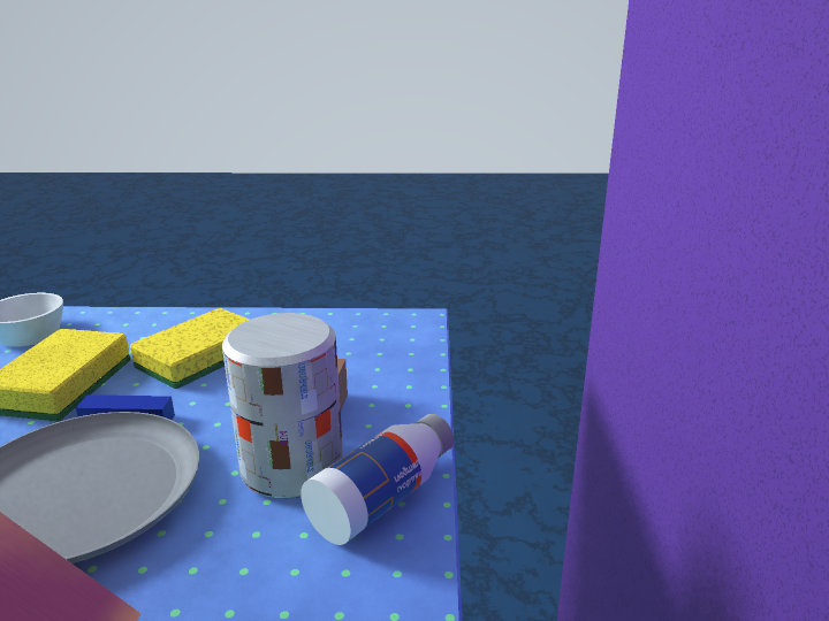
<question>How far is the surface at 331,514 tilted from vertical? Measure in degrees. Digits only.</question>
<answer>0</answer>
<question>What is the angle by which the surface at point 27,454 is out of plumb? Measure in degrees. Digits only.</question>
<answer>68</answer>
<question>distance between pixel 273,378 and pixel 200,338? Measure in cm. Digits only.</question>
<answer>23.8</answer>
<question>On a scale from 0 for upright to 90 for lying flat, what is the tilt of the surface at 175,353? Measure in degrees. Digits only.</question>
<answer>90</answer>
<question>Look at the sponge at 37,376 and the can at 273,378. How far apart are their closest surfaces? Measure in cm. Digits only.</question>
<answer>17.2</answer>
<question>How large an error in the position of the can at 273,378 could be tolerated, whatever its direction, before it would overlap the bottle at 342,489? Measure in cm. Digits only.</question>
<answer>1.3</answer>
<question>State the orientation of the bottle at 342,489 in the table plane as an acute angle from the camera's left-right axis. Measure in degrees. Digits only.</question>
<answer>49</answer>
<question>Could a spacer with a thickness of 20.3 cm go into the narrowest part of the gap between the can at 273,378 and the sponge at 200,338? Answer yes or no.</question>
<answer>No.</answer>
